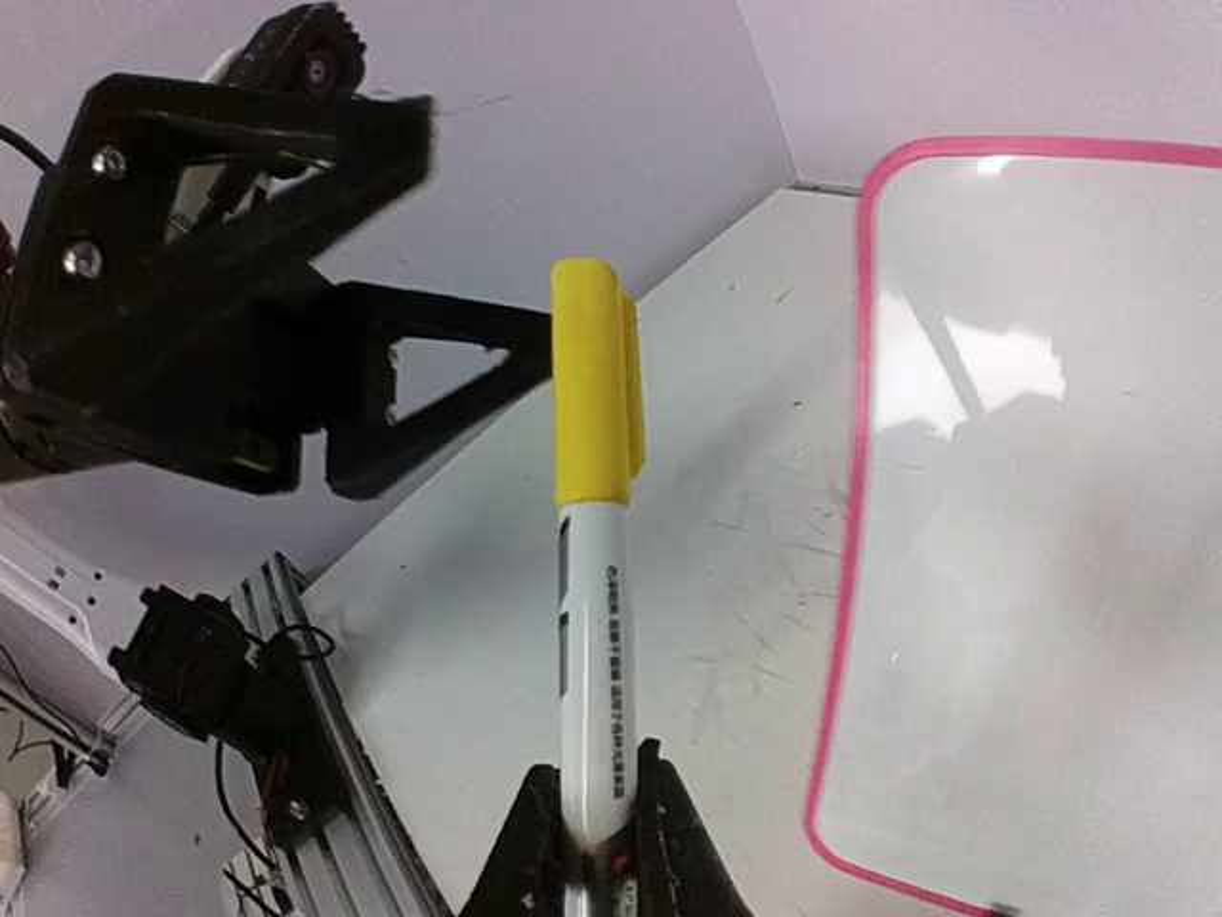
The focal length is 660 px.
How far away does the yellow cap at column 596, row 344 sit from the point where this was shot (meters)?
0.099 meters

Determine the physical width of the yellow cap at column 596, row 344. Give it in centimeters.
1.4 centimeters

